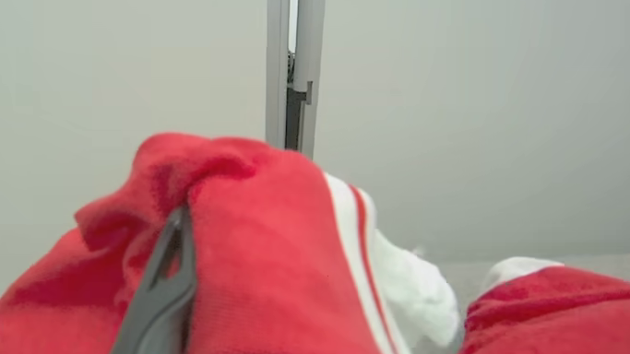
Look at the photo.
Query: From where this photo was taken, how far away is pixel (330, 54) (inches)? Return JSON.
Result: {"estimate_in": 26.5}
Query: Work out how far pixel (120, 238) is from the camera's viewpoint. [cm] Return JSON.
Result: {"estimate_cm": 10.0}
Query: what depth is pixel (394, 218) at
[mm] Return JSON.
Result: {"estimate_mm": 808}
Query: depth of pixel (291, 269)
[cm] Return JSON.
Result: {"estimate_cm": 7.3}
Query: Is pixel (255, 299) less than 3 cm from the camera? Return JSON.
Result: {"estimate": false}
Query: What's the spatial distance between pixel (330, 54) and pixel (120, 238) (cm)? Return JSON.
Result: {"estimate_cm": 60.7}
